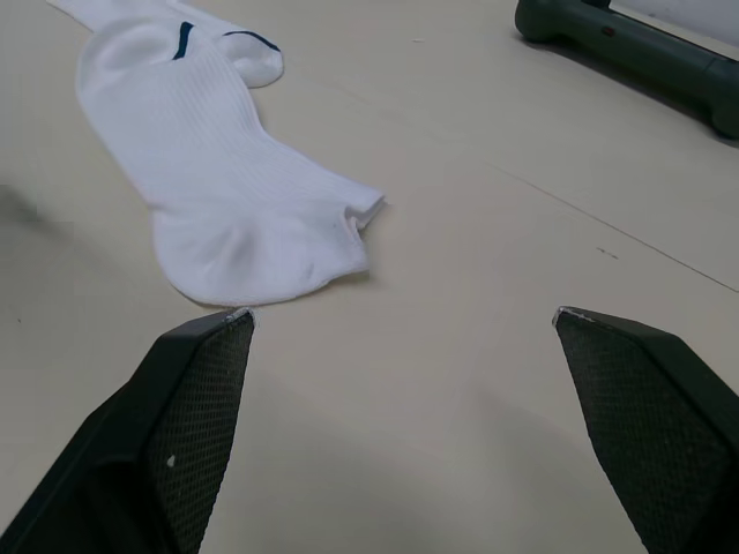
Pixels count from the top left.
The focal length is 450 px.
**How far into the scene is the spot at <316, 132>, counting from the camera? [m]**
0.254 m

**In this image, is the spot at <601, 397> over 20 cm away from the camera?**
No

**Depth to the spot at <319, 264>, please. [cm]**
18.9 cm

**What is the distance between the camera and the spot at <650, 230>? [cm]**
24.7 cm

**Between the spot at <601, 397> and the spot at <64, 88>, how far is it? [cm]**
29.4 cm

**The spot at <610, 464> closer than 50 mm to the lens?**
No

